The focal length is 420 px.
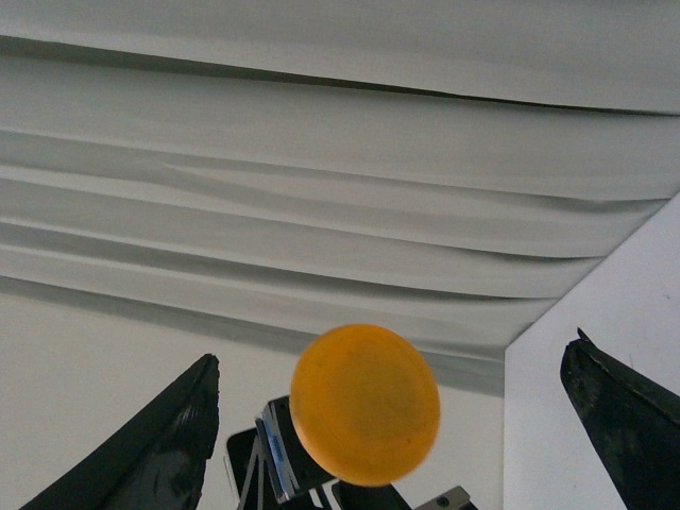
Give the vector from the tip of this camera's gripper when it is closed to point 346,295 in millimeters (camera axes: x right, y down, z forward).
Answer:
(2, 34, 567)

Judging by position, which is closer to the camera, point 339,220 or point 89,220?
point 339,220

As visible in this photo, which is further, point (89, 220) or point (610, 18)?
point (89, 220)

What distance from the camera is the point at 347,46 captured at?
29.0 centimetres

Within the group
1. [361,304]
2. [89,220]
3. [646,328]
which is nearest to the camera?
[646,328]

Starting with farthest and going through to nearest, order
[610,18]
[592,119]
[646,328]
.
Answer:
[646,328], [592,119], [610,18]

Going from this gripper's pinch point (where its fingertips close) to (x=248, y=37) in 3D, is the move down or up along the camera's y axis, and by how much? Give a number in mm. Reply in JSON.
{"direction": "up", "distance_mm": 177}

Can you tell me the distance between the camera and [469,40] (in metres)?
0.28

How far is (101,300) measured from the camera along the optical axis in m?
0.86

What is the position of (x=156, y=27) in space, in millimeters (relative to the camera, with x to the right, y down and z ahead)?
(-128, -163, 293)

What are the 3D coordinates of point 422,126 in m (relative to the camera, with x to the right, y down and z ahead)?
(0.067, -0.109, 0.346)

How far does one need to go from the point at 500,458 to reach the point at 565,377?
76.3 cm

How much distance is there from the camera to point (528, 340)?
0.72 meters

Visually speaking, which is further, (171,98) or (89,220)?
(89,220)

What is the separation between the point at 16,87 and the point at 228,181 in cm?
19.8

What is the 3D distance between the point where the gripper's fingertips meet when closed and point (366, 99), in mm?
279

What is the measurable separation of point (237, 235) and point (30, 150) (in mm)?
242

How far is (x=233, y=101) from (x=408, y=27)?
15.3cm

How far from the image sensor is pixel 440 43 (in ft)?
0.93

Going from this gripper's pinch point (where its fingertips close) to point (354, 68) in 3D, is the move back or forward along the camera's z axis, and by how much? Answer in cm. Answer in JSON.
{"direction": "forward", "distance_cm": 20.1}

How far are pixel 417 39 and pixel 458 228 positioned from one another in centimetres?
23.7

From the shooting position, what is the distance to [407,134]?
13.89 inches

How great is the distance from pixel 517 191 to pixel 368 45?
0.674 ft

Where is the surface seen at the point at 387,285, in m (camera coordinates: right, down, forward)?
(0.068, 0.037, 0.620)

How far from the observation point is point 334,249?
1.797ft

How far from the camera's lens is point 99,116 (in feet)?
1.23

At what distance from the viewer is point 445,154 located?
36.5 cm
